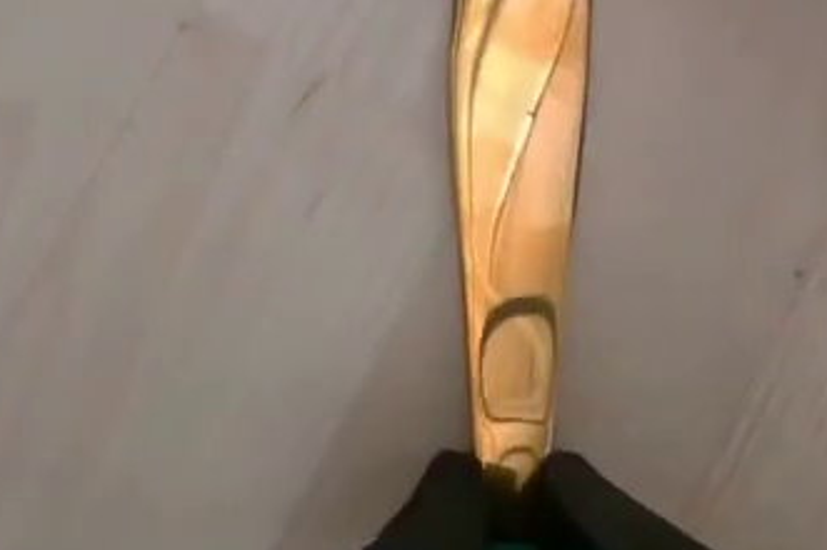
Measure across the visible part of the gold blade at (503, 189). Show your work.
Real size ≈ 1.3 cm
Opposite edges: (459, 188), (573, 193)
Size in pixels = √((573 − 459)² + (193 − 188)²) = 114 px
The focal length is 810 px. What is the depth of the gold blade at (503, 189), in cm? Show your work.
Depth = focal length × real size ÷ size in pixels = 810 × 1.3 ÷ 114 = 9.2 cm
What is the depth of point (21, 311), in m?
0.094
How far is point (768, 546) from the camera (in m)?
0.091
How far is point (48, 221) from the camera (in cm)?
9.4
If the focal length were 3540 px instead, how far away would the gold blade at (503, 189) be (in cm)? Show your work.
Depth = focal length × real size ÷ size in pixels = 3540 × 1.3 ÷ 114 = 40.4 cm
